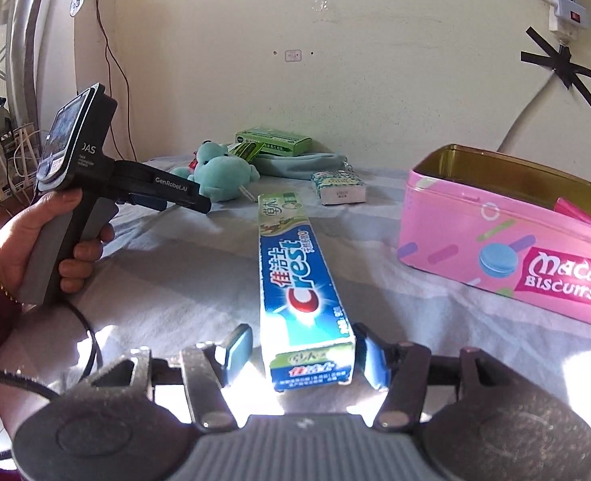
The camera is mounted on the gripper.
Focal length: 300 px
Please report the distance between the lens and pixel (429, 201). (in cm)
18.3 centimeters, roughly.

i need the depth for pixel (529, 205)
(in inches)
Depth: 5.5 inches.

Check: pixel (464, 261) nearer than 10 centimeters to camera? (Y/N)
N

